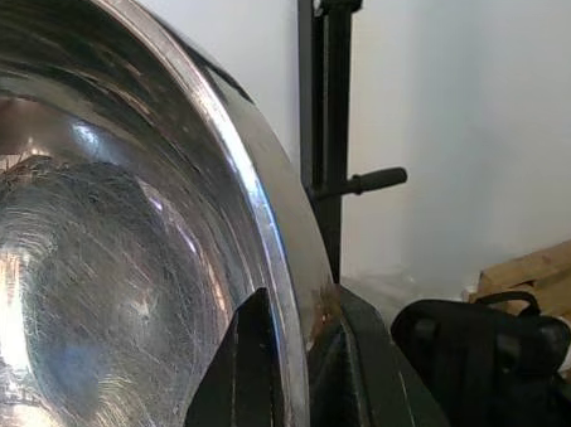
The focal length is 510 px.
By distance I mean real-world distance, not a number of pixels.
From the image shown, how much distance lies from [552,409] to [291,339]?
0.942 metres

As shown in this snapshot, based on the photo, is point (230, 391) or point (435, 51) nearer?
point (230, 391)

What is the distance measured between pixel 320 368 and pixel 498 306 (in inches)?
34.64

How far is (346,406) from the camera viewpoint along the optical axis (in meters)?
0.072

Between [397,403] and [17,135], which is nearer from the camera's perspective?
[397,403]

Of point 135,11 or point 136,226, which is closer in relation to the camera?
point 135,11

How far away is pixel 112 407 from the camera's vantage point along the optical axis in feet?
0.407

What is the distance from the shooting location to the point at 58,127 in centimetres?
12.7

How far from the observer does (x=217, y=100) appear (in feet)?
0.221

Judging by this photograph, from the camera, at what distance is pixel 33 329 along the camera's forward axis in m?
0.136

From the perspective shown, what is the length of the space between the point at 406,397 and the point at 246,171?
0.123 feet

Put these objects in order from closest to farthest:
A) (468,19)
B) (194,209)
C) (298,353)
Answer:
(298,353), (194,209), (468,19)

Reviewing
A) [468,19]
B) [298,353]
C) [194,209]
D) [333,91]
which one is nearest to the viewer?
[298,353]

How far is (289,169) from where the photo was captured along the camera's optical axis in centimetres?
8.1

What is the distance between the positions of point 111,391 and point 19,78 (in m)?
0.082

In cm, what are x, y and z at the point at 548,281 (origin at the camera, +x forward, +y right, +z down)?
(102.0, 50.4, 13.2)

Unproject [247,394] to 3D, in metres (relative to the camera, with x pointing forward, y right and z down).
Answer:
(0.068, -0.005, 0.025)

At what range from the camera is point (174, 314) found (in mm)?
117

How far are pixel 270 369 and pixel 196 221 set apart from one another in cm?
4.8

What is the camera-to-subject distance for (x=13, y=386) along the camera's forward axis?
0.138 metres

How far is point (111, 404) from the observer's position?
0.124m

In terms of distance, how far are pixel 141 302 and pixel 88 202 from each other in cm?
3.0

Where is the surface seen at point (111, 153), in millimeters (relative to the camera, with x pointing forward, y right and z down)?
(122, -43, -15)
